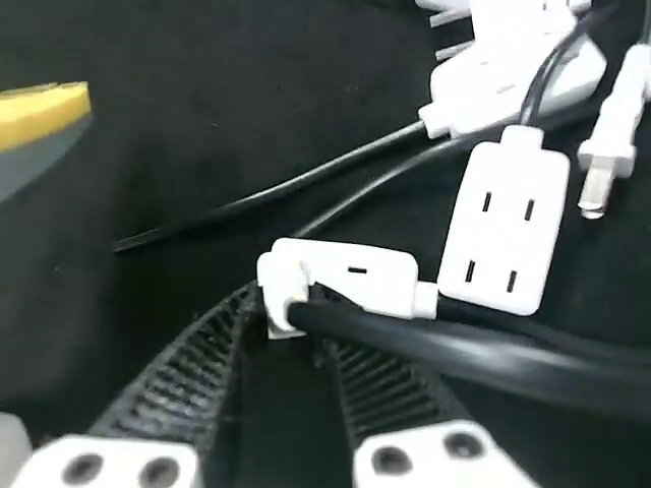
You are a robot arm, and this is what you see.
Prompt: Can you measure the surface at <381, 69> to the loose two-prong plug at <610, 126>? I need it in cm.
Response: 8.6 centimeters

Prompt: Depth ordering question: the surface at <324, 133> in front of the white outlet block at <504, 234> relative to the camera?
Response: no

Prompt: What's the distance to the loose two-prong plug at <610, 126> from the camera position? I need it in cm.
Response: 14.4 centimeters

